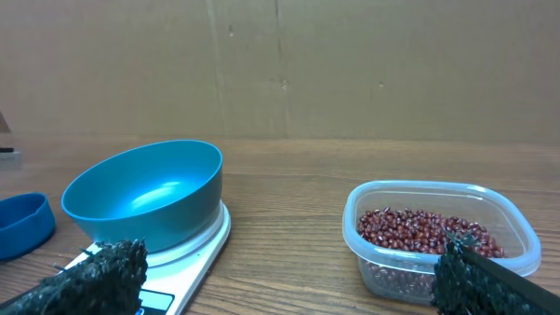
The fingertips would draw level with the deep blue bowl at x=145, y=195 after a forward move of 0.27 metres.
The white scale at x=180, y=264 lies roughly 0.27 metres from the fingertips.
Measured from the camera, the small blue scoop at x=28, y=222 is 0.37 metres away.
